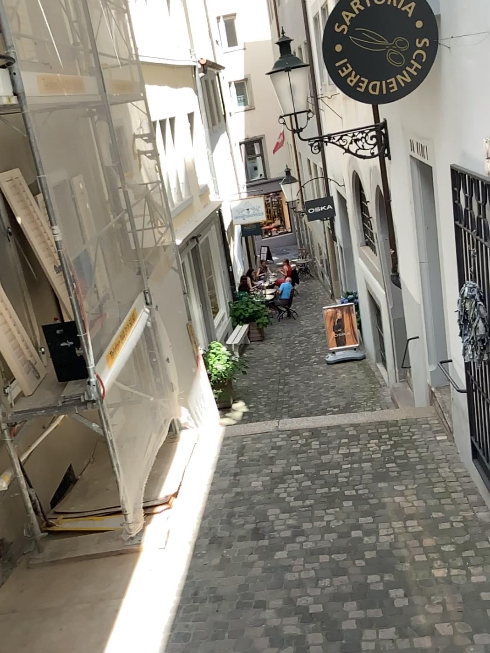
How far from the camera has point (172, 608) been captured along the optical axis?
4.35m

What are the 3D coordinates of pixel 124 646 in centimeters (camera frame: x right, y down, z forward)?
(-67, 178, 400)

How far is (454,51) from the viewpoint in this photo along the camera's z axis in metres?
3.99

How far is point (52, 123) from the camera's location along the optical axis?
16.1 ft

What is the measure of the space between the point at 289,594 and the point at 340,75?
299cm

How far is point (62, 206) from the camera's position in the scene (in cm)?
487

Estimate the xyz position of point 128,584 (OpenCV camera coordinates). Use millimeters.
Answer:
(-770, 1694, 4731)

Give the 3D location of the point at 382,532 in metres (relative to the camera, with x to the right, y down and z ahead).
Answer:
(0.93, 1.40, 4.89)

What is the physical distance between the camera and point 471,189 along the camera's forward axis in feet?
13.9

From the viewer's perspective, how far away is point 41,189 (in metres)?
4.75

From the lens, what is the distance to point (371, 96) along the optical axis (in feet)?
13.0

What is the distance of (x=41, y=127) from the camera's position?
15.7ft

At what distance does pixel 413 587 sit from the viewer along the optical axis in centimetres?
418
